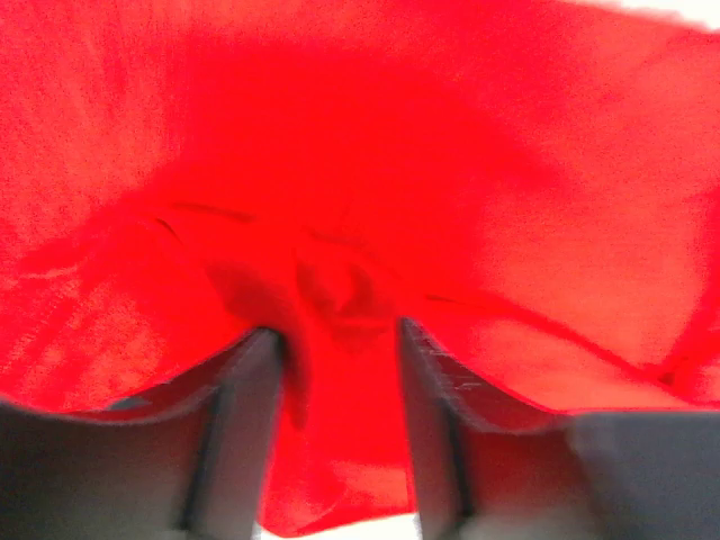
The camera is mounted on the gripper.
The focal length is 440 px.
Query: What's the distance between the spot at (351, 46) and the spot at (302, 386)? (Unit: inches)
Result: 4.8
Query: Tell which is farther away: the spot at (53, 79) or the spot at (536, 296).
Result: spot at (536, 296)
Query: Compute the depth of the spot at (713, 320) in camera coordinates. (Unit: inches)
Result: 9.4
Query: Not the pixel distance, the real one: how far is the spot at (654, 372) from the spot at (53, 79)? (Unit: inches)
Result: 12.1
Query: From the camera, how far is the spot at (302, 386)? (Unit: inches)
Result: 6.6
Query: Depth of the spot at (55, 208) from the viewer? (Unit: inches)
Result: 5.3
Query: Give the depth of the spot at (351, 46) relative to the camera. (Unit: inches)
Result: 5.6
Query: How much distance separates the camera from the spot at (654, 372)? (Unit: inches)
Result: 9.8
